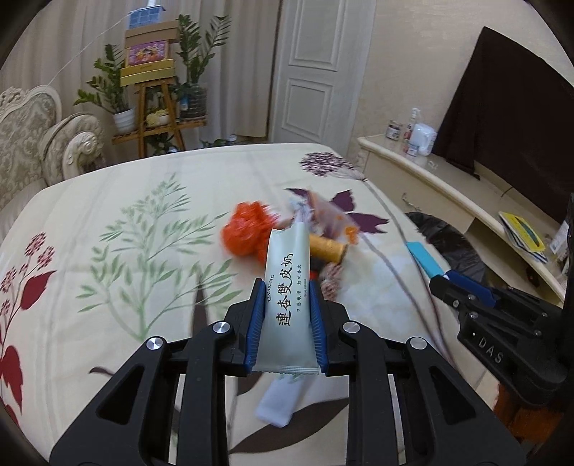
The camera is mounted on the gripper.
Verify: the spot at pixel (282, 174) has smaller depth from the camera than the spot at pixel (327, 211). Reply YES or NO. NO
If I'm looking through this camera, how far away is the spot at pixel (235, 322)? [cm] Leave out the unit. 8.4
The spot at pixel (288, 179) — depth? [cm] Leave out the unit. 35.0
Could you check if the spot at pixel (421, 122) is closer to the camera than 200 centimetres? Reply YES or NO. YES
Which of the two, the spot at pixel (393, 88) or the spot at pixel (321, 350), is further from the camera? spot at pixel (393, 88)
